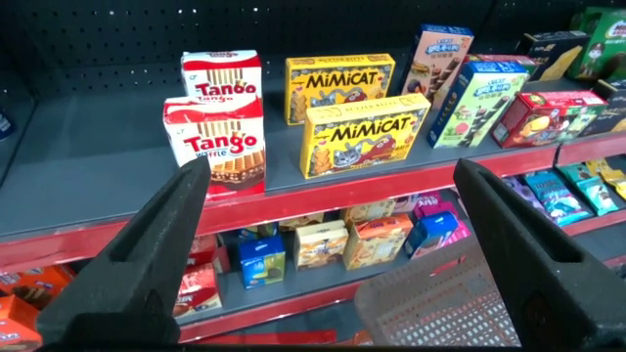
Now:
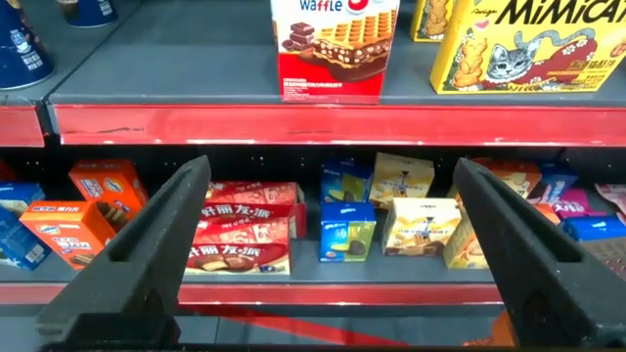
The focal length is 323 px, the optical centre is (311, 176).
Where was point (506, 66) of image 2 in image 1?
[345, 158]
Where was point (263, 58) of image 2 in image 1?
[170, 161]
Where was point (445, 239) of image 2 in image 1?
[341, 250]
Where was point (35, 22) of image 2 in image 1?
out of view
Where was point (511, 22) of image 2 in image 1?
[340, 139]
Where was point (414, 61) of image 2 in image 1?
[288, 147]
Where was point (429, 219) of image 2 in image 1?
[325, 240]
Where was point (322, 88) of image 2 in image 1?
[222, 196]
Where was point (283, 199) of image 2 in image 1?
[205, 247]
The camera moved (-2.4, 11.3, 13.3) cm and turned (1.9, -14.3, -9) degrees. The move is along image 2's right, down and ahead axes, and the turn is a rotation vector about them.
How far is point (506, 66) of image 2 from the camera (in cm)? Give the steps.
In image 1: (345, 158)
Lens distortion: small
Without the rotation = (345, 158) rotated by (-1.9, 14.3, 9) degrees = (432, 180)
Shift in y = 180 - 66 = 114 px
Pixels from centre = 180 - 176 = 4 px
Depth = (focal length * move down - pixels from centre * move ahead) / shift = (323 * 11.3 - 4 * 13.3) / 114 = (3649.9 - 53.2) / 114 = 3596.7 / 114 = 31.5 cm
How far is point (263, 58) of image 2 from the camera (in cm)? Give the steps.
In image 1: (170, 161)
Lens distortion: small
Without the rotation = (170, 161) rotated by (-1.9, 14.3, 9) degrees = (261, 158)
Shift in y = 158 - 58 = 100 px
Pixels from centre = 158 - 176 = -18 px
Depth = (focal length * move down - pixels from centre * move ahead) / shift = (323 * 11.3 - (-18) * 13.3) / 100 = (3649.9 - (-239.4)) / 100 = 3889.3 / 100 = 38.9 cm
